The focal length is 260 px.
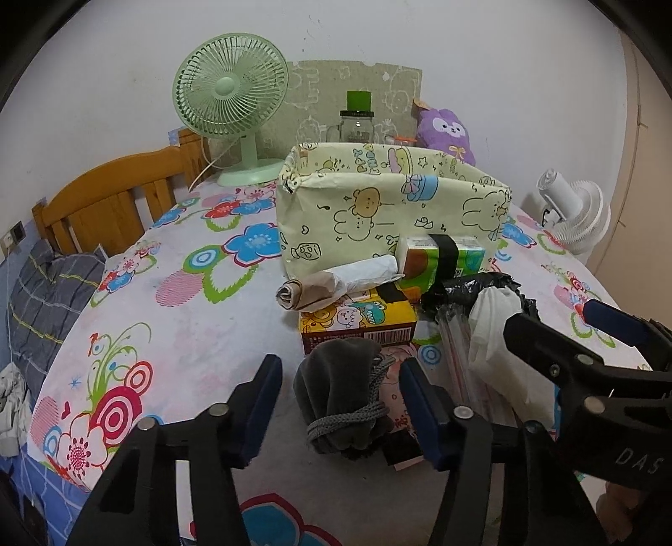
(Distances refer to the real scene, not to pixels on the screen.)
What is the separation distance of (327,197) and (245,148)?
1.441 ft

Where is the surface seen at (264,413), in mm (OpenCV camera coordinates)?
(-28, 45, 88)

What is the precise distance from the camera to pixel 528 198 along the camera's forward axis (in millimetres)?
705

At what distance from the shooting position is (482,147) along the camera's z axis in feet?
1.962

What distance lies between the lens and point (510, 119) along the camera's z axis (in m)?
0.525

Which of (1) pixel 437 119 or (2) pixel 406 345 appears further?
(1) pixel 437 119

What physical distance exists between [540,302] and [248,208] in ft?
1.342

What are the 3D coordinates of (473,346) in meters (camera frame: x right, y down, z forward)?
(0.071, 0.028, 0.122)

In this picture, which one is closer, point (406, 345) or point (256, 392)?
point (256, 392)

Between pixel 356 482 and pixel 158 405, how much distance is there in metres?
0.137

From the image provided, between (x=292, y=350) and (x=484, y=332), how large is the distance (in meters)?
0.124

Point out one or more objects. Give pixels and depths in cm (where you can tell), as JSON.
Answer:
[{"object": "green tissue pack", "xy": [441, 258], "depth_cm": 18.4}, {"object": "grey drawstring pouch", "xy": [340, 399], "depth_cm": 10.4}, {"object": "white pouch", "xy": [500, 336]}, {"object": "wooden headboard", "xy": [109, 202]}, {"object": "pale yellow cartoon-print fabric bin", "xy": [391, 210], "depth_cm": 18.2}, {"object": "green desk fan", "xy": [229, 101], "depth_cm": 32.3}]

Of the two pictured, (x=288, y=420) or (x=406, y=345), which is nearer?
(x=288, y=420)

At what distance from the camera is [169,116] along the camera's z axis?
1.517 ft

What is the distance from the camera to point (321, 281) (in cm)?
15.4

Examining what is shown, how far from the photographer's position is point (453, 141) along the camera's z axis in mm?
485

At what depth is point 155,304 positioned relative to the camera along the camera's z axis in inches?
8.13

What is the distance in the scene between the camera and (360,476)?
111mm
